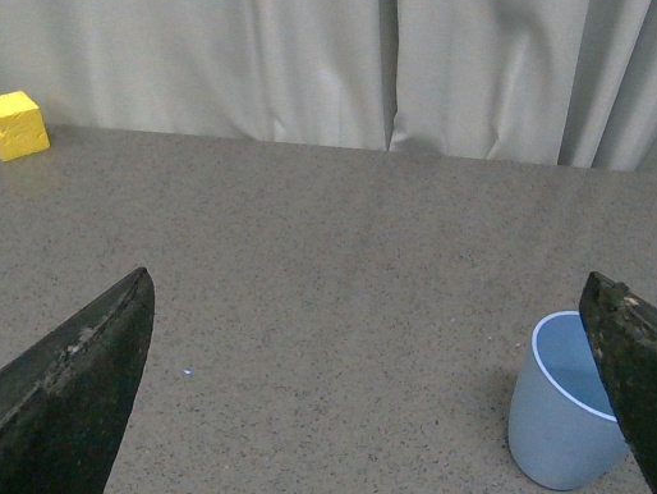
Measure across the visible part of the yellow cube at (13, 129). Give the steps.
Actual size ≈ 8.3 cm
Edges: (3, 95), (22, 156)
Apparent size = sqrt((22 - 3)^2 + (156 - 95)^2) = 64 px
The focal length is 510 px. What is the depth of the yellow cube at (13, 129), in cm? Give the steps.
Depth = focal length * actual size / apparent size = 510 * 8.3 / 64 = 66.1 cm
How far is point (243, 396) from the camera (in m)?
0.379
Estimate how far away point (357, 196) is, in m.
0.619
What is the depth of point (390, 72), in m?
0.653
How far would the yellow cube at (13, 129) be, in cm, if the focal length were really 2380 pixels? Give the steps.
Depth = focal length * actual size / apparent size = 2380 * 8.3 / 64 = 308.7 cm
